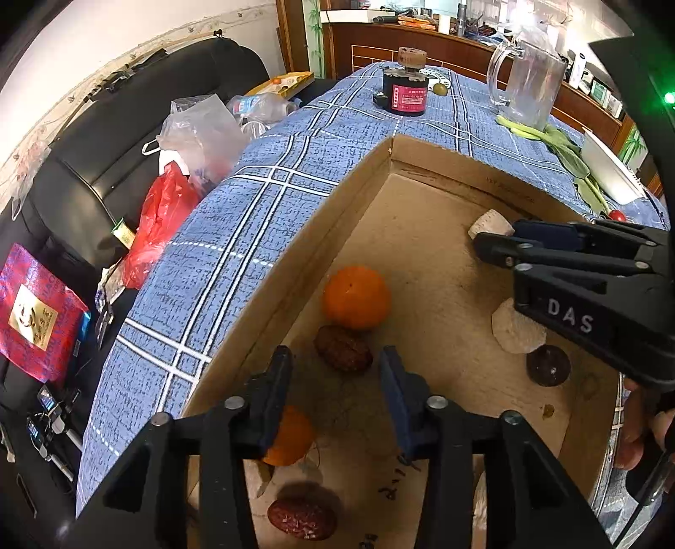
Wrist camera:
* **point-to-point distance the surface at (314, 91)–the oranges near (357, 295):** 103.3 cm
* **the oranges near (357, 295) vs the cardboard box near (459, 165) closest:** The oranges
* **the surface at (374, 263)/the surface at (330, 341) farther from lens:** The surface at (374, 263)
* **dist the surface at (268, 317) to the cardboard box near (459, 165):** 17.0 cm
* **straight-line distance the surface at (549, 358) to the surface at (330, 341):** 12.4 cm
* **camera depth of the surface at (232, 343):** 10.6 cm
* **the surface at (314, 91) camera distance:** 81.3 cm
